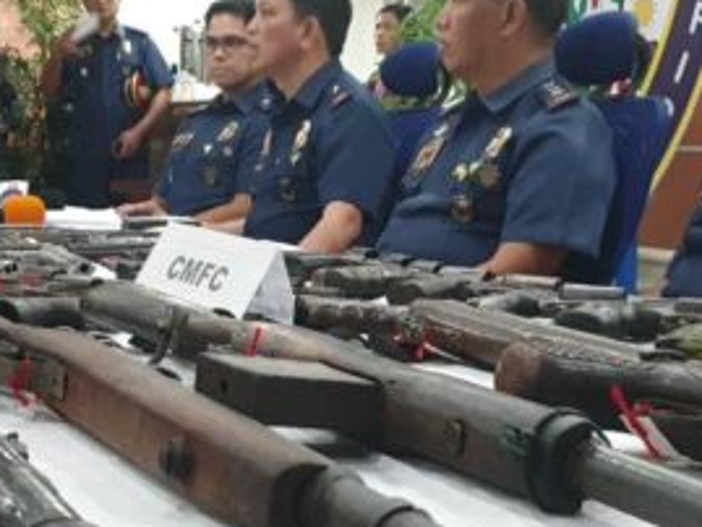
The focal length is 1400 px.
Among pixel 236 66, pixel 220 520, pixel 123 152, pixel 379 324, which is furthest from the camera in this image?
pixel 123 152

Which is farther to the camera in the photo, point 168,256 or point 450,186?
point 450,186

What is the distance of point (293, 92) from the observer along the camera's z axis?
13.9 ft

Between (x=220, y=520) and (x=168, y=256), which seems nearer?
(x=220, y=520)

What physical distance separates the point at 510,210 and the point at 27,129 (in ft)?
23.1

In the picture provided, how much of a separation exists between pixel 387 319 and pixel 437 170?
1784mm

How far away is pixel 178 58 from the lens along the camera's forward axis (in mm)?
10697

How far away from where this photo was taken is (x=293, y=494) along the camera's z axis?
2.84ft

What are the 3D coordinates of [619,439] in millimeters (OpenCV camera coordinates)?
(228, 150, 1181)

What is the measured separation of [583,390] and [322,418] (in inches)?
8.5

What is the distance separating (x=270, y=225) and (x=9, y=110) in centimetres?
543

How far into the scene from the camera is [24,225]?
3422 millimetres

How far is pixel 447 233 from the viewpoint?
315cm

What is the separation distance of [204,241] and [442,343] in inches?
11.8

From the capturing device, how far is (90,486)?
1016mm

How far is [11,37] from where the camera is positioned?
35.3 ft

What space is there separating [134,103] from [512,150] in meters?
5.55

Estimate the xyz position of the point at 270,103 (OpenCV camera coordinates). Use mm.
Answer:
(-267, -529, 4631)

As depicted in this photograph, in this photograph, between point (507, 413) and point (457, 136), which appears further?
point (457, 136)

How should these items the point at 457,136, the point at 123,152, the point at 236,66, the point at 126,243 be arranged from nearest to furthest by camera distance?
the point at 126,243
the point at 457,136
the point at 236,66
the point at 123,152

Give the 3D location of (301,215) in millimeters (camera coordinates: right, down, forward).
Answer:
(-145, -140, 4090)

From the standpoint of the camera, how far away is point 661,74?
226 inches

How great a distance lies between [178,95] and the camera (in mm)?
8653
